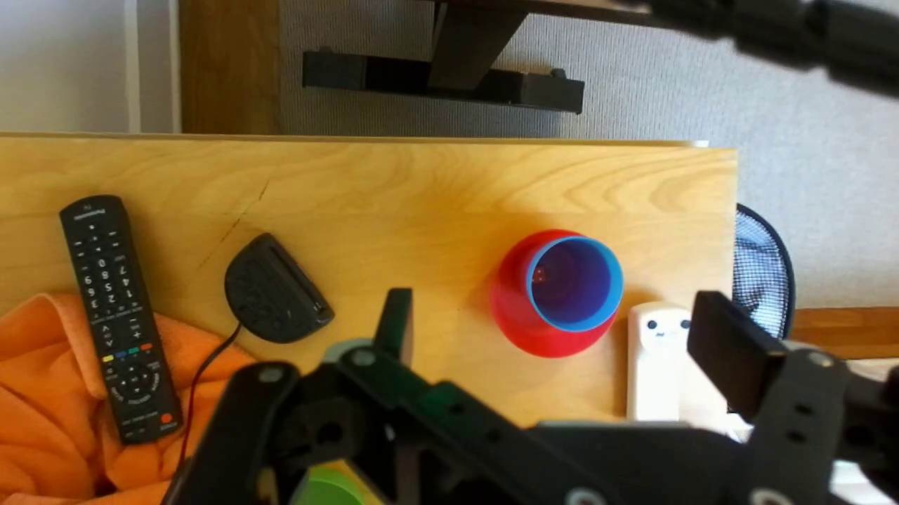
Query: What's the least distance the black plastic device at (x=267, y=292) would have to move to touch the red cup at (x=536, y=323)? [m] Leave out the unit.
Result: 0.147
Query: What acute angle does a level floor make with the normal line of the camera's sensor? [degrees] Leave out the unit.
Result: 82
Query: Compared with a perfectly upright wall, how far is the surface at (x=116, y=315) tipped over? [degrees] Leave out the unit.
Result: 80
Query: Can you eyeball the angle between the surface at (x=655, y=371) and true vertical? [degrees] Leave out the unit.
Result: 76
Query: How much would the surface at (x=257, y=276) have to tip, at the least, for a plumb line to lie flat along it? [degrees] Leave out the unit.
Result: 82
